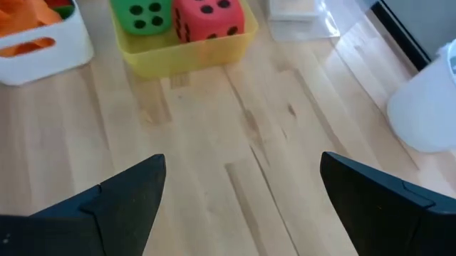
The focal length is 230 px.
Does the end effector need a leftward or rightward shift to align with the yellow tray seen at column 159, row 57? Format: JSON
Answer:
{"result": "left"}
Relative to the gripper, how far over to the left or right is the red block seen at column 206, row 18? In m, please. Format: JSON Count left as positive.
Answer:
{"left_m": 0.036}
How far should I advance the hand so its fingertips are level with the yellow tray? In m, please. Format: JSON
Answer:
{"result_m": 0.223}
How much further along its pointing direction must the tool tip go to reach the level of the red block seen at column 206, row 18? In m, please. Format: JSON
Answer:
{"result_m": 0.225}
